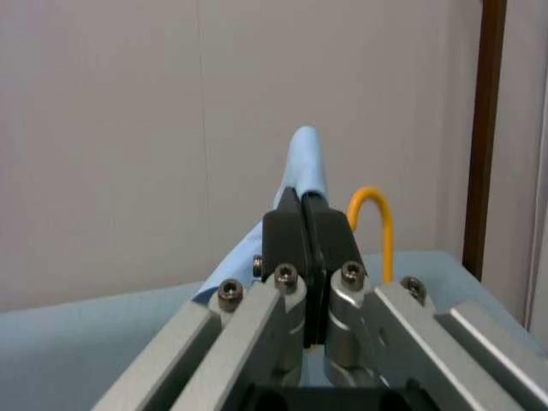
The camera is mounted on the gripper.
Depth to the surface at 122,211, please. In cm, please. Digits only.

69.5

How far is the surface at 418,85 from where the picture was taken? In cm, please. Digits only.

78.2

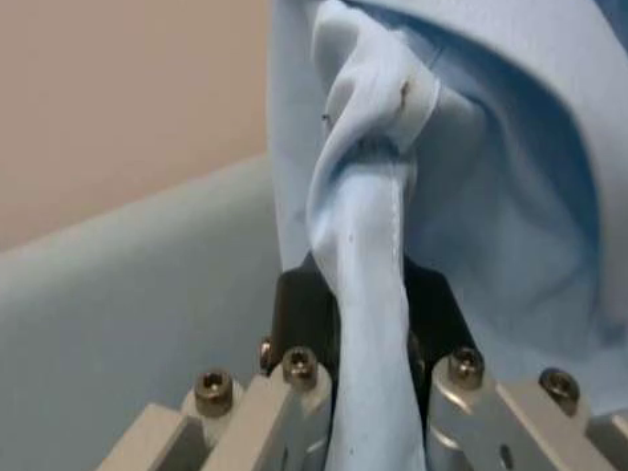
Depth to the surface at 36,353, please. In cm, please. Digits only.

44.5

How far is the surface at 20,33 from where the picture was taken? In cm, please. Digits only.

54.4

